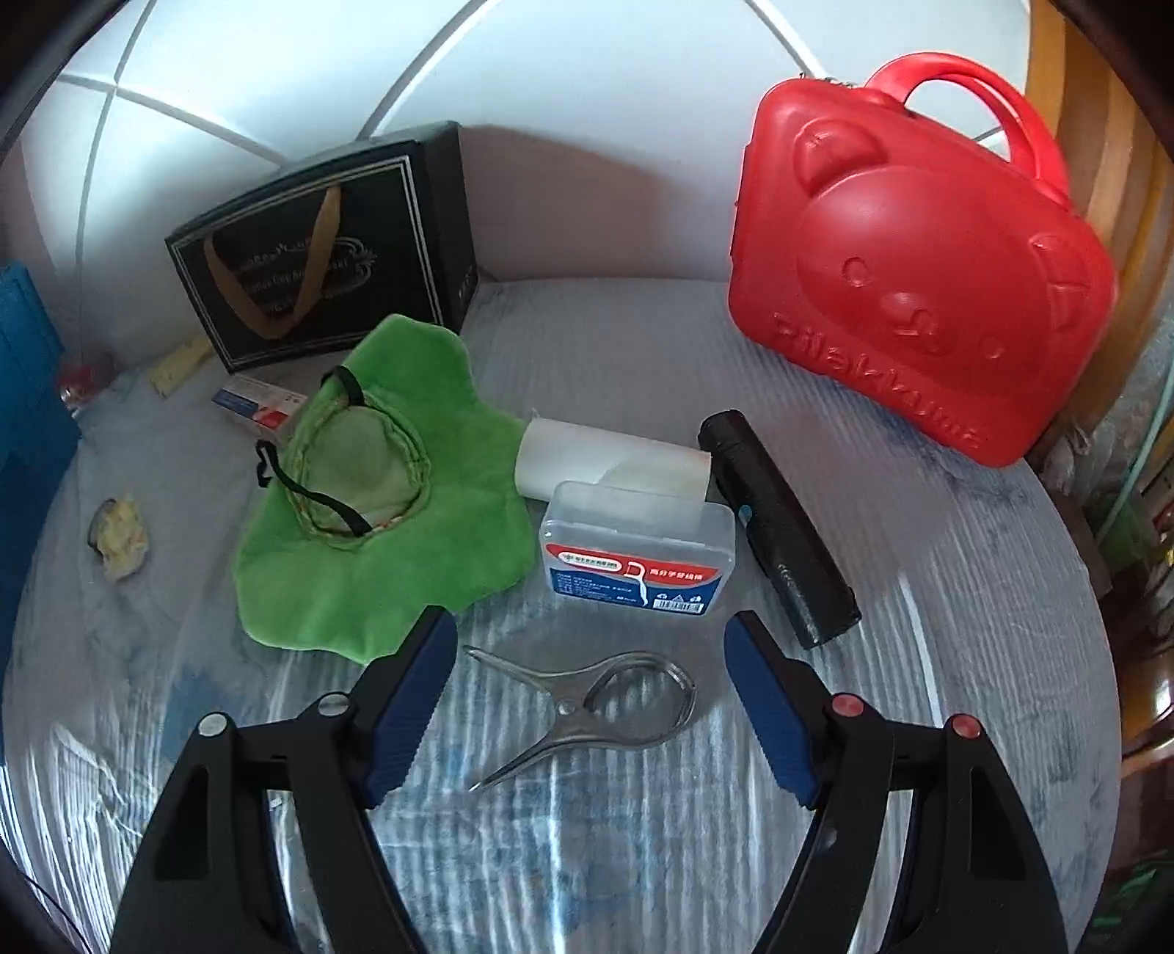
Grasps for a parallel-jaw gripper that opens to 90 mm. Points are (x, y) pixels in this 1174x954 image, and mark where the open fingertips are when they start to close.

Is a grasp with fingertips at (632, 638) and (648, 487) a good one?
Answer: Yes

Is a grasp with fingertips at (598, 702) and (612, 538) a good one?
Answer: No

